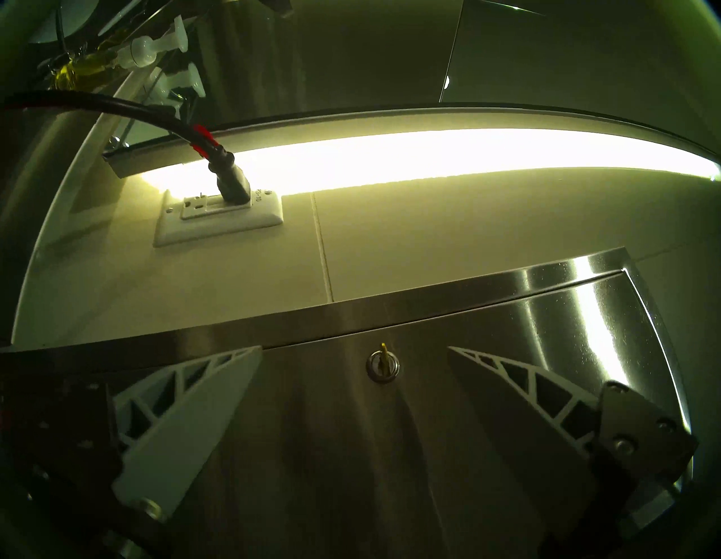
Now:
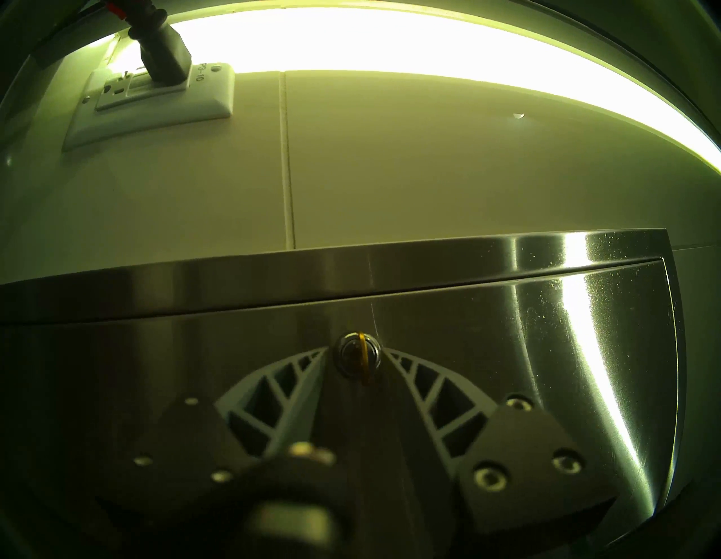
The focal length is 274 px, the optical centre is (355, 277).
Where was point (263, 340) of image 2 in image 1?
[317, 364]
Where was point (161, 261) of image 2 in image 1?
[242, 318]
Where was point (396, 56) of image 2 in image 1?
[387, 168]
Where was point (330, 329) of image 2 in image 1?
[362, 351]
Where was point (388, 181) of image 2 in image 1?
[392, 251]
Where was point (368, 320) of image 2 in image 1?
[389, 342]
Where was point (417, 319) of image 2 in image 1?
[426, 340]
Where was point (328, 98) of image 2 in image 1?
[345, 204]
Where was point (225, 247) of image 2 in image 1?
[286, 305]
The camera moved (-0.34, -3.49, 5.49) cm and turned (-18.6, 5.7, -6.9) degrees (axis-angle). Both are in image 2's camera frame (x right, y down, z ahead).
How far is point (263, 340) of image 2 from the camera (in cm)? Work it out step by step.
Match in image 1: (317, 364)
Lens distortion: small
With the camera's turn undone = (317, 364) rotated by (18.6, -5.7, 6.9) degrees = (286, 267)
Disparity in y = 267 - 340 = -73 px
Pixels from centre = 267 - 277 = -10 px
Depth = (focal length * move down - pixels from centre * move ahead) / disparity = (274 * (-3.49) - (-10) * 5.49) / (-73) = (-956.26 - (-54.9)) / (-73) = -901.36 / (-73) = 12.3 cm
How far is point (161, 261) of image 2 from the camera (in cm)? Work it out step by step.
Match in image 1: (242, 318)
Lens distortion: too large to triangulate
Depth by eye: about 12.7 cm
